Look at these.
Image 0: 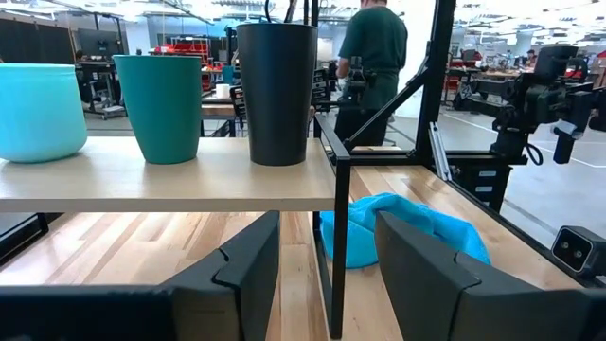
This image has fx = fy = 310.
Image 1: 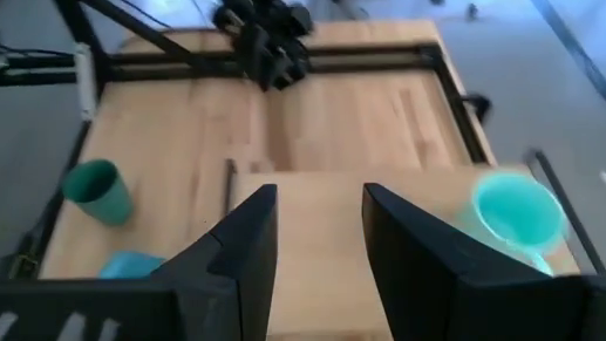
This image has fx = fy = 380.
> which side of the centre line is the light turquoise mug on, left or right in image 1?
Right
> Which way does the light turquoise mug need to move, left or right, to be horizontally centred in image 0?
Right
